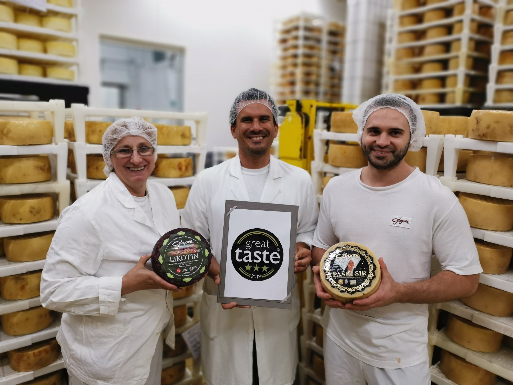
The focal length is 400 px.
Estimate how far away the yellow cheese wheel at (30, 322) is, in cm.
161.8
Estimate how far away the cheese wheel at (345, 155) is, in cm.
166.0
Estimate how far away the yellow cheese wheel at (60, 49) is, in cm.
267.2
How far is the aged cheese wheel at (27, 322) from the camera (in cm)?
161.8
